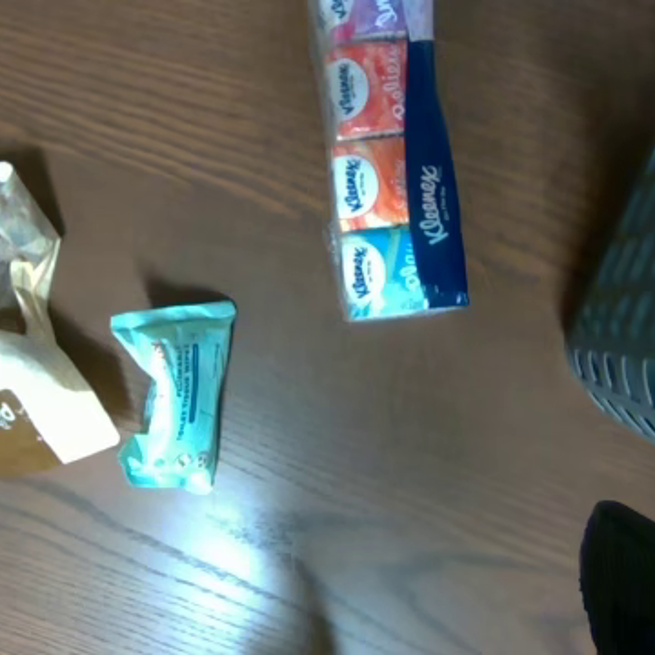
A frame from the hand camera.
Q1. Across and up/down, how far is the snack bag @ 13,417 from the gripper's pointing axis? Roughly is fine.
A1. Left 6in, down 6in.

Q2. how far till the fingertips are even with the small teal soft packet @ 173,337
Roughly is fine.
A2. 10in.

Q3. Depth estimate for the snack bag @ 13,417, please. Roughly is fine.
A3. 15in.

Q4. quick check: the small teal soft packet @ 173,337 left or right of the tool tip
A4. Left.

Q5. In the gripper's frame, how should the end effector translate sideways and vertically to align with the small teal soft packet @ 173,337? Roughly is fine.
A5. Left 2in, down 4in.

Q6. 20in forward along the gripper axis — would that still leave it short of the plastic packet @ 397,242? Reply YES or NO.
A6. NO.

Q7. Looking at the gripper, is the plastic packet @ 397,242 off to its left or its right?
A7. Right.

